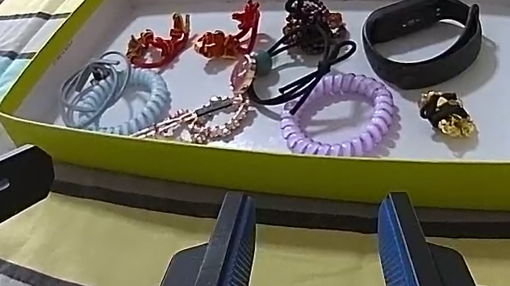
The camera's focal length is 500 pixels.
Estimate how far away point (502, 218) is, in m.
0.185
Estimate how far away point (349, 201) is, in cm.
20.3
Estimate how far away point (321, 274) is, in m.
0.182
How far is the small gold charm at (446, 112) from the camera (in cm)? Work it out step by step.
True size: about 2.9 cm
Edge pixels: (425, 91), (470, 136)
Size in pixels = sqrt((470 - 425)^2 + (136 - 91)^2) = 64 px
Depth = focal length * true size / size in pixels = 500 * 2.9 / 64 = 22.7 cm
